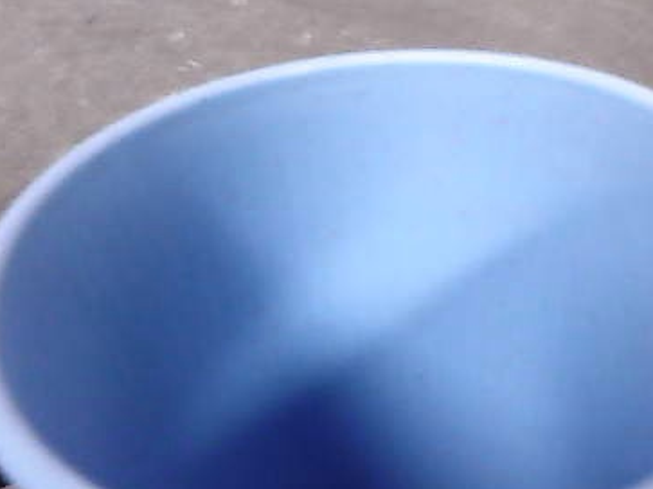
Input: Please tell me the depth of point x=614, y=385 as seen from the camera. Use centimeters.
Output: It's about 10.4 centimeters away.
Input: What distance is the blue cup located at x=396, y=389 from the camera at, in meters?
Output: 0.127 meters, roughly.
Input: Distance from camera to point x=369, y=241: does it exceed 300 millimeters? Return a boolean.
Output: false
